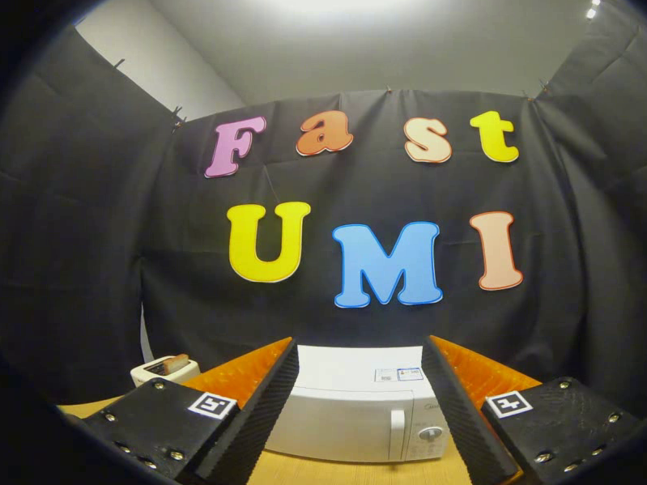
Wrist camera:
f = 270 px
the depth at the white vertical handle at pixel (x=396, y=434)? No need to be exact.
approximately 295 mm
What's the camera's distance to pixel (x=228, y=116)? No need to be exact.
approximately 1138 mm
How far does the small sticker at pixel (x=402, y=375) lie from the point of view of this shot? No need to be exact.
approximately 397 mm
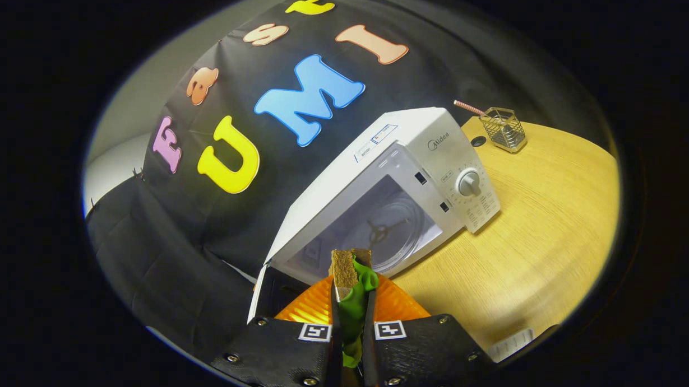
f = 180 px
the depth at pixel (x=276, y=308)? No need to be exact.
approximately 193 mm
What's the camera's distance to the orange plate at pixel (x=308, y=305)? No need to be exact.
approximately 85 mm
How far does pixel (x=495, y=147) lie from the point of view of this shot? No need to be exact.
approximately 352 mm
